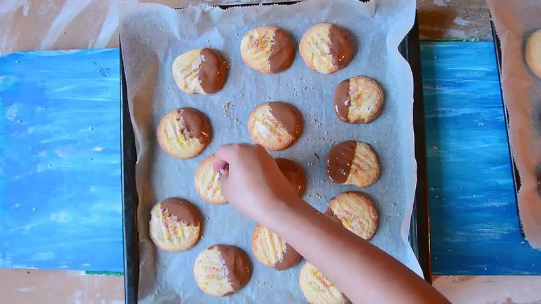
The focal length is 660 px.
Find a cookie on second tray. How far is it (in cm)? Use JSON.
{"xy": [222, 270], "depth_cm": 75.0}
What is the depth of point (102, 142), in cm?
81.3
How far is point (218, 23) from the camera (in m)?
0.780
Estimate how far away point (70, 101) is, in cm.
82.1
